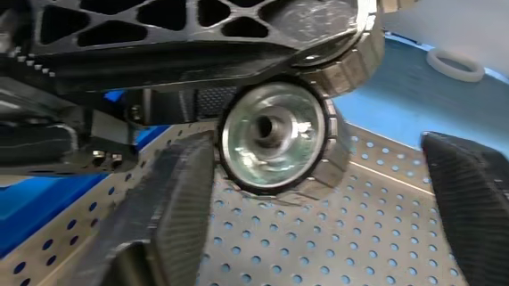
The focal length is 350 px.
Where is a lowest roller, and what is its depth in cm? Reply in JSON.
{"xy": [277, 136], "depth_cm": 10.1}
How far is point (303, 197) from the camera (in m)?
0.10
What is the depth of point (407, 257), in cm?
26.0
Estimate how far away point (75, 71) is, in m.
0.08
